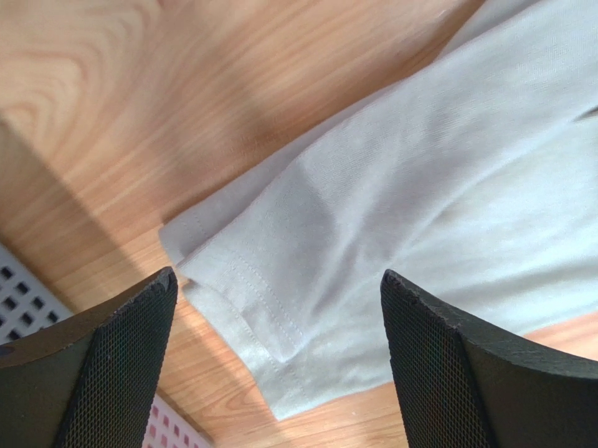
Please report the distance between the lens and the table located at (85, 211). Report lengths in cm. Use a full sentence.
In this image, the depth of the table located at (85, 211) is roughly 19.8 centimeters.
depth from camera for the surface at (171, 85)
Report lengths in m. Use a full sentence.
The camera sees the surface at (171, 85) at a depth of 0.171 meters.
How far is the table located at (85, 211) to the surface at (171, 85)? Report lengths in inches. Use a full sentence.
As the crow flies, the table located at (85, 211) to the surface at (171, 85) is 3.1 inches.
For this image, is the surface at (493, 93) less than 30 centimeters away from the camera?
yes
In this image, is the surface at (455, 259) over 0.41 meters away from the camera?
no
